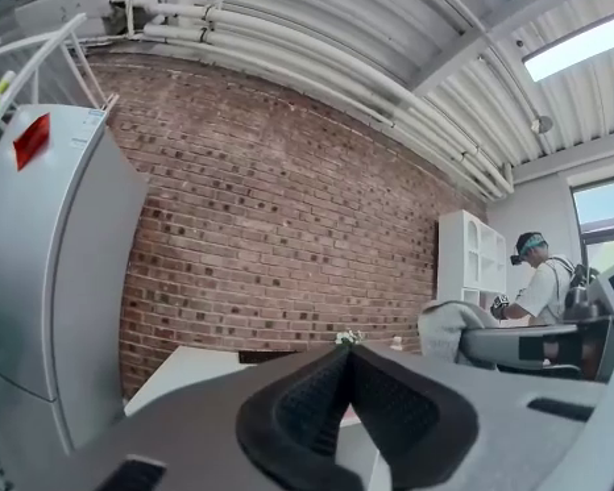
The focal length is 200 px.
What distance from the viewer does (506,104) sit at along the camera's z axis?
1076mm

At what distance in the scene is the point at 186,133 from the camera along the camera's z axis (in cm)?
105.2

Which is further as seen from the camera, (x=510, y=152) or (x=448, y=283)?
(x=510, y=152)

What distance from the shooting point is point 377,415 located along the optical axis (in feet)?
0.234

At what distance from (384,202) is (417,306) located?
0.912 m

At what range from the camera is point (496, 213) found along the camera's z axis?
6.475 feet

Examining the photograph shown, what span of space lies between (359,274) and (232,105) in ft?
4.636

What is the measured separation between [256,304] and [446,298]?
56.47 inches

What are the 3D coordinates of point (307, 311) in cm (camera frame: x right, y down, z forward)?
(-0.4, 39.1, 115.2)

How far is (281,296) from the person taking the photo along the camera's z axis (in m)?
1.119

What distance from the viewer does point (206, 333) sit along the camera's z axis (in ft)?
3.164

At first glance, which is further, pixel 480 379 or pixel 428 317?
pixel 428 317

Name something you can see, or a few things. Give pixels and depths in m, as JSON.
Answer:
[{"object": "brick wall", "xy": [273, 246], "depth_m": 1.143}]

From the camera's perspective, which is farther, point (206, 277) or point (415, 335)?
point (415, 335)

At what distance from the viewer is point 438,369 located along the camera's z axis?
0.063m

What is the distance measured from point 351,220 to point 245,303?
2.769 feet

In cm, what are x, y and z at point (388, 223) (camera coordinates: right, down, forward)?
(62.0, -17.8, 143.8)

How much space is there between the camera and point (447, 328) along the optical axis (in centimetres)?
15.0
